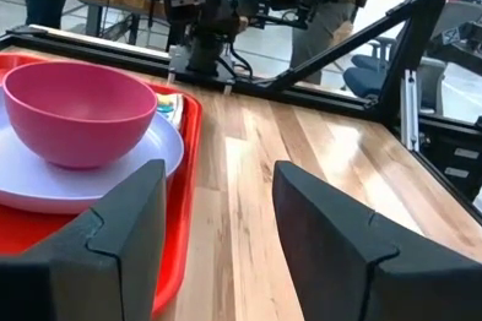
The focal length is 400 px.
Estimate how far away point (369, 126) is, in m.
0.734
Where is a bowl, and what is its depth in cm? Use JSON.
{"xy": [81, 108], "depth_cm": 45.1}
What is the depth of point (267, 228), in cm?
38.9
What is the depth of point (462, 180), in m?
0.784
